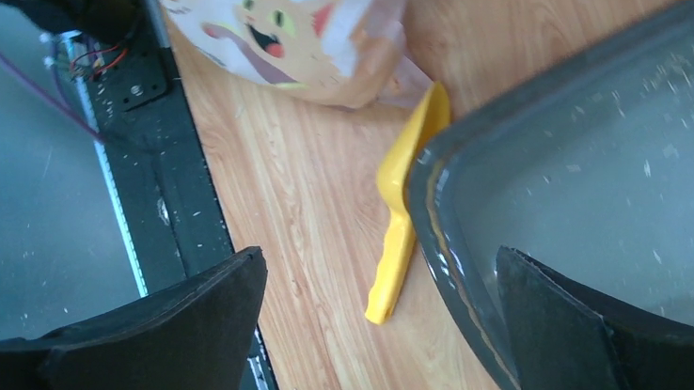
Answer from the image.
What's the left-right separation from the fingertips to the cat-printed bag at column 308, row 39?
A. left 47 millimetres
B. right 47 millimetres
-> A
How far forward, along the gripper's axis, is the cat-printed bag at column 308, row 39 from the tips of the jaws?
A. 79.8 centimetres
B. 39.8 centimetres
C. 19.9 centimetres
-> C
